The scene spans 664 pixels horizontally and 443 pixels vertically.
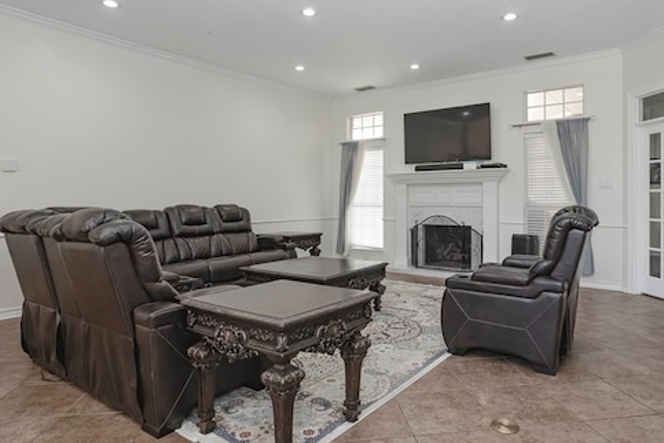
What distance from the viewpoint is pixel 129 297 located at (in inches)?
88.9

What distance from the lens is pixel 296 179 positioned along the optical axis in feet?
25.0

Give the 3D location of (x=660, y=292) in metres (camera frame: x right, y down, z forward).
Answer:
(3.80, 0.82, 4.80)

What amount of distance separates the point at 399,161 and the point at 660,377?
5214mm

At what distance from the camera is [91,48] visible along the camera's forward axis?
5.21 metres

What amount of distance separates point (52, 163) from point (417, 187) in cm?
484

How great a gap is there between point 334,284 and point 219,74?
4031mm

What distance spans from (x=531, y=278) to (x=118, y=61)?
512 cm

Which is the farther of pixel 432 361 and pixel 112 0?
pixel 112 0

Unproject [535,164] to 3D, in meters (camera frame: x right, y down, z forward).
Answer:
(2.84, -0.79, 5.97)

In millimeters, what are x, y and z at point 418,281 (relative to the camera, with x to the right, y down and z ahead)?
(1263, 865, 6270)

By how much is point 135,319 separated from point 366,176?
6.01 m

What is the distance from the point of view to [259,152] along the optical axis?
7040mm

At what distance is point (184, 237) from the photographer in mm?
5320

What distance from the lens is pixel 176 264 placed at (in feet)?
16.0

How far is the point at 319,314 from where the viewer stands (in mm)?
1930

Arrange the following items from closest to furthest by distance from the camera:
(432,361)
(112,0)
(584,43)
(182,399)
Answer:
(182,399)
(432,361)
(112,0)
(584,43)

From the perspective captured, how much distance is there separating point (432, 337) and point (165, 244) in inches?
123

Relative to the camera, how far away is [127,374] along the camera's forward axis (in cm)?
233

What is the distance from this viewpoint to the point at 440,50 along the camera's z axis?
5500 millimetres

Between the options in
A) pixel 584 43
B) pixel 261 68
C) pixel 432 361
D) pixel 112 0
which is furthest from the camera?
pixel 261 68

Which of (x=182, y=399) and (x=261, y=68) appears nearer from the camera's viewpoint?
(x=182, y=399)

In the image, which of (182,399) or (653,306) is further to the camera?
(653,306)
